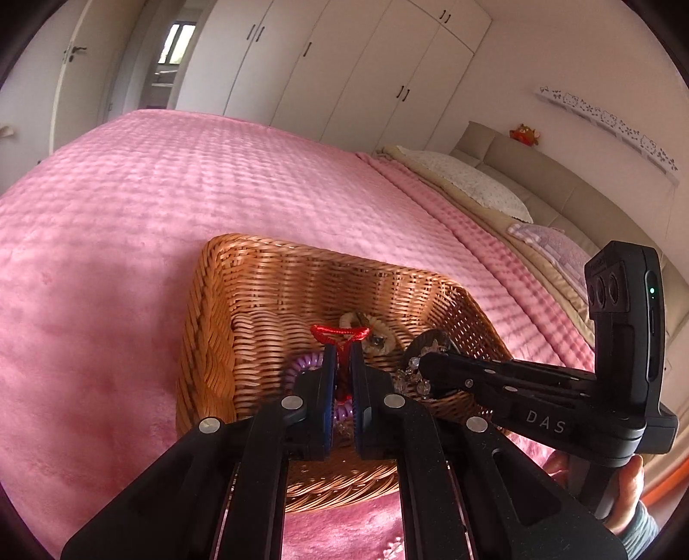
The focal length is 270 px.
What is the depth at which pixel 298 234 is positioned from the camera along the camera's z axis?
14.20 inches

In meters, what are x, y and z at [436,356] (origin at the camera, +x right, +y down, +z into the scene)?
(0.066, 0.051, 0.179)

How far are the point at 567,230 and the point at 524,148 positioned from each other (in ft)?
2.013

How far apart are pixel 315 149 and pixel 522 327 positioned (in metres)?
0.923

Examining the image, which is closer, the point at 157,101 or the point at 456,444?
the point at 456,444

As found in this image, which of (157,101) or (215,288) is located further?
(157,101)

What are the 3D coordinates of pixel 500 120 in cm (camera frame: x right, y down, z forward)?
(118.8, -125.4, 147.2)

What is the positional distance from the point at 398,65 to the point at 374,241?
6.582 ft

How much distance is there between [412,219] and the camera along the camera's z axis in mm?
695

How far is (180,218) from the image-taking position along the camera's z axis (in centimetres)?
27.3

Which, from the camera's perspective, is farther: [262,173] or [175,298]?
[262,173]

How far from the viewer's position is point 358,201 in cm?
60.0

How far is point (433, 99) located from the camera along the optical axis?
182.3 centimetres

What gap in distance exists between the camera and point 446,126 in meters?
1.945

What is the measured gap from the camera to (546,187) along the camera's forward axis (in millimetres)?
1107

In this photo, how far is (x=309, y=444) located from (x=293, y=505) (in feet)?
0.149

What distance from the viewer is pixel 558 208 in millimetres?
1053
